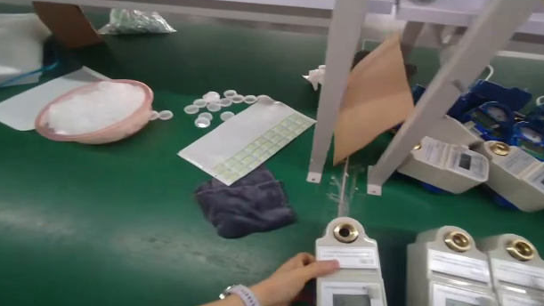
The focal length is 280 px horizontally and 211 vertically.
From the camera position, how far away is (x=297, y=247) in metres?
0.556

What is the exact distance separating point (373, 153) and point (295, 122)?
223 mm

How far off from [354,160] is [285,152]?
16.4 centimetres

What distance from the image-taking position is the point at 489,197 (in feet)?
1.862

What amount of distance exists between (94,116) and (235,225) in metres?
0.450

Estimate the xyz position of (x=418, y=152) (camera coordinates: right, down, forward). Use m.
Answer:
(0.285, -0.001, 0.520)

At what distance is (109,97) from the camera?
0.693m

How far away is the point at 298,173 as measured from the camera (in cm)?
64.5

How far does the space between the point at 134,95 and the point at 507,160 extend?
2.751ft

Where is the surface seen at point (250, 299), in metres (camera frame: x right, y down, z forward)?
(-0.023, 0.230, 0.381)

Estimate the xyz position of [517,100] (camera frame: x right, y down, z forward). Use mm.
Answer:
(646, -179, 651)

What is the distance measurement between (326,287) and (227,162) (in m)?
0.369

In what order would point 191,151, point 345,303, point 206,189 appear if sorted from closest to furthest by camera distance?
point 345,303
point 206,189
point 191,151

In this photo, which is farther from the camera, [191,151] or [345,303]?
[191,151]

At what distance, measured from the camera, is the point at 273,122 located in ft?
2.366

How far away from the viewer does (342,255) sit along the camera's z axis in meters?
0.413

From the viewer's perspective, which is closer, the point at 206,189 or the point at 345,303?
the point at 345,303

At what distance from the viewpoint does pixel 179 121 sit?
2.661 feet

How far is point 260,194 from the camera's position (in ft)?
1.957

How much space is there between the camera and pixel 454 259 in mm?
410

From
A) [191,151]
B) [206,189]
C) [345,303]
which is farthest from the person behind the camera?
[191,151]

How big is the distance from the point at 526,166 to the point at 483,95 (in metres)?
0.312
